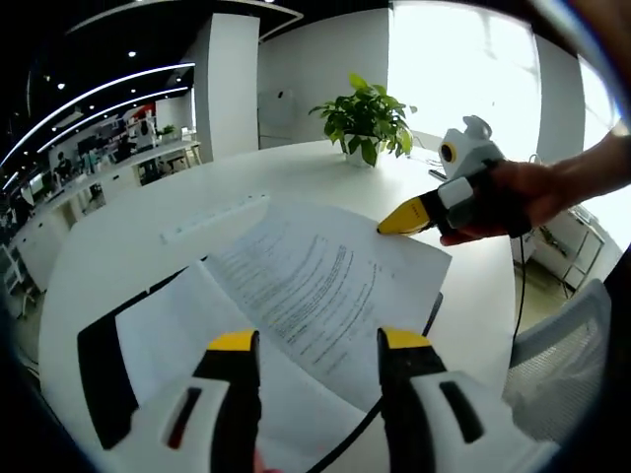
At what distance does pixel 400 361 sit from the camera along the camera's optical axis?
74 millimetres

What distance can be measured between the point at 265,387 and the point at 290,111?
325.6 centimetres

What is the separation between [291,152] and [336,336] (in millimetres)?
966

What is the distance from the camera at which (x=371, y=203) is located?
487mm

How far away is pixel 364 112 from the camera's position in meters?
0.635

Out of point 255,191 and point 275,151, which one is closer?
point 255,191

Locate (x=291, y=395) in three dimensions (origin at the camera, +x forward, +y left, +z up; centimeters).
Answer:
(14.4, 2.4, -14.2)

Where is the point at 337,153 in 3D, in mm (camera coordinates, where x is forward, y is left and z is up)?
(998, -100, 425)

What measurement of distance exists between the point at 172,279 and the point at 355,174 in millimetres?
613

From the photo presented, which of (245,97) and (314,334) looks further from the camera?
(245,97)

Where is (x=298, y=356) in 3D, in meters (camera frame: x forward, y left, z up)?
(0.177, 0.019, -0.116)

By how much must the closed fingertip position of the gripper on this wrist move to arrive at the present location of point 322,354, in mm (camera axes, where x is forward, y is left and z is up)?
(64, -1, -57)

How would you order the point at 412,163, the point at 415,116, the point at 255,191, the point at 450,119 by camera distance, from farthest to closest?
the point at 415,116 > the point at 450,119 > the point at 412,163 > the point at 255,191

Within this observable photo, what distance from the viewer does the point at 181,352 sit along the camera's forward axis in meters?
0.166

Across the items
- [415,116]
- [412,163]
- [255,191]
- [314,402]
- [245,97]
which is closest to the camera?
[314,402]

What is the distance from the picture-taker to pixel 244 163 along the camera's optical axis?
82.0 centimetres

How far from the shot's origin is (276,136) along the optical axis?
312.9cm

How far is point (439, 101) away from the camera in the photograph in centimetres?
157.4

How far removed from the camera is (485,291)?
246mm

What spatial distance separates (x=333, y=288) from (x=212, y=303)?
0.498 ft

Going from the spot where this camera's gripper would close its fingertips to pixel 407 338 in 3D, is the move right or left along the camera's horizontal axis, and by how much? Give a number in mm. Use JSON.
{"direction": "right", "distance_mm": 43}

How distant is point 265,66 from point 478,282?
3.941m

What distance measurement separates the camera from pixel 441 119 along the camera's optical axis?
5.474ft

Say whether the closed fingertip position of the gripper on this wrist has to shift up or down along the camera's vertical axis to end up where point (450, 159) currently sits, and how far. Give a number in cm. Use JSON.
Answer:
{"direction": "up", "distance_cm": 15.3}

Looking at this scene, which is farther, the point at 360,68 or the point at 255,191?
the point at 360,68

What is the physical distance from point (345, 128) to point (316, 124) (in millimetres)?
2262

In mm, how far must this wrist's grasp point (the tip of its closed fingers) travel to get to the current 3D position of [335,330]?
96
